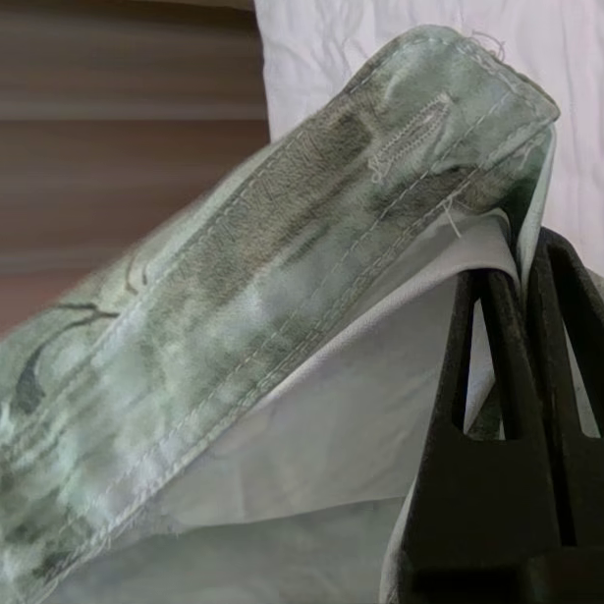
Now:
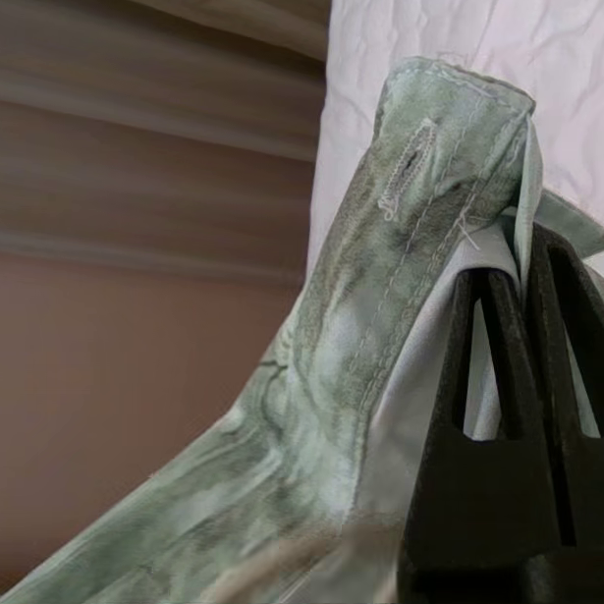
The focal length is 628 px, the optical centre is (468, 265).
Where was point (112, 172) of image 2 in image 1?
[79, 172]
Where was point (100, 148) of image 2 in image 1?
[61, 151]
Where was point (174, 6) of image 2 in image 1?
out of view
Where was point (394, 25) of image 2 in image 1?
out of view
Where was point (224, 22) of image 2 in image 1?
out of view
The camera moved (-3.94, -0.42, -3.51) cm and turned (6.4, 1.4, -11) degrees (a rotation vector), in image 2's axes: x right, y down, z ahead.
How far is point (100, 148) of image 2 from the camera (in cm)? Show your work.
Same point in image 1: (61, 151)
Lens distortion: small
With the camera's turn undone = (61, 151) rotated by (-6.4, -1.4, 11) degrees = (70, 144)
Parallax in x = 70 - 100 = -30 px
Pixels from centre = 70 - 468 = -398 px
Depth = (focal length * move right - pixels from centre * move ahead) / parallax = (628 * (-3.94) - (-398) * (-3.51)) / (-30) = (-2474.32 - 1396.98) / (-30) = -3871.3 / (-30) = 129.0 cm
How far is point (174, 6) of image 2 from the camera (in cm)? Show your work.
Same point in image 1: out of view, so can't triangulate
Depth ≈ 124.7 cm
